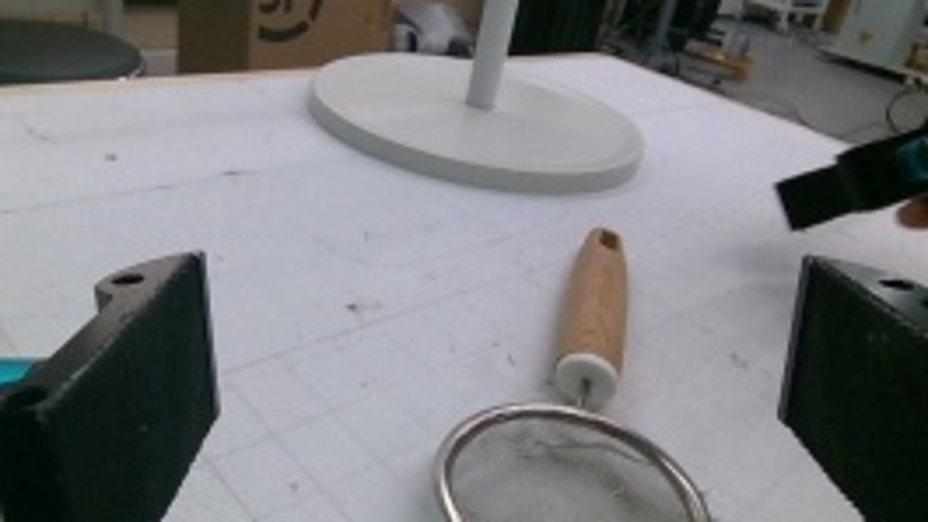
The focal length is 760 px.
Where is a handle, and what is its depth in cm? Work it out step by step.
Pixel: (593, 317)
Edges: (566, 314), (625, 322)
Apparent size = sqrt((625 - 566)^2 + (322 - 314)^2) = 60 px
Real size ≈ 2.1 cm
Distance from the camera = focal length * real size / apparent size = 760 * 2.1 / 60 = 26.6 cm
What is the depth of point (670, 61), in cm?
344.5
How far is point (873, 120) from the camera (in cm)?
331.6
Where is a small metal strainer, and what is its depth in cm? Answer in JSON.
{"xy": [569, 499], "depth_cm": 21.1}
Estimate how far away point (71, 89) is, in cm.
41.8
